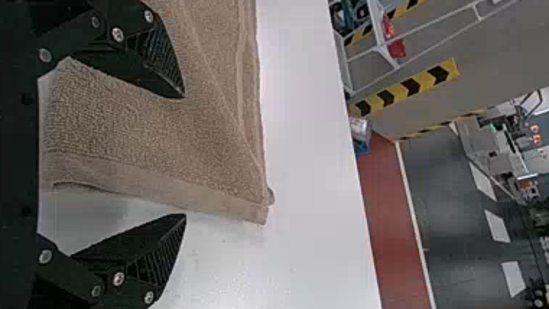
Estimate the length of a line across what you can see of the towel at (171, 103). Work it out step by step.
Real span ≈ 16.5 cm
Edge pixels: (46, 103), (259, 103)
Apparent span = 259 − 46 = 213 px
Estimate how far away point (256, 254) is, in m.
0.26
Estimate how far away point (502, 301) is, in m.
4.61
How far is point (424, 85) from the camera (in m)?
2.11
